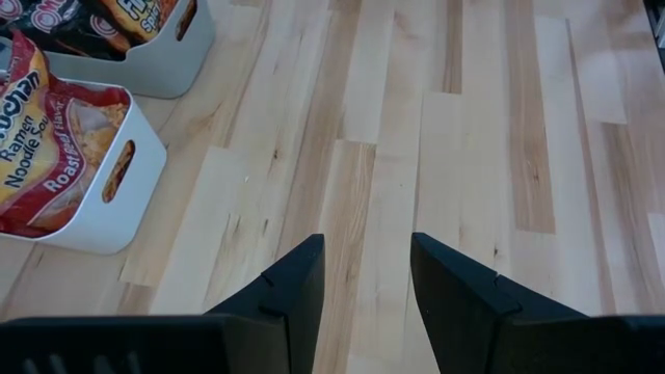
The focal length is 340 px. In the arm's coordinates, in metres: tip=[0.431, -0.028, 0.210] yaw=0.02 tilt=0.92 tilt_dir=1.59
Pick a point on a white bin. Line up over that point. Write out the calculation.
White bin: at (98, 233)
Spot straight below the gripper: (352, 344)
Error right in the image ~ -0.208 m
Error up in the image ~ 0.077 m
Image right, in the arm's axes = (cos(yaw), sin(yaw)) = (cos(0.02), sin(0.02)) = (1.000, 0.020)
Image up, in the arm's axes = (-sin(yaw), cos(yaw)) = (-0.020, 1.000)
Move = error right * image right + error up * image up = -0.208 * (1.000, 0.020) + 0.077 * (-0.020, 1.000) = (-0.210, 0.073) m
New position = tip + move = (0.431, -0.028) + (-0.210, 0.073) = (0.221, 0.045) m
Distance to move = sqrt((-0.210)**2 + 0.073**2) = 0.222 m
Already lined up (within 0.02 m)? 0.222 >= 0.02, so no
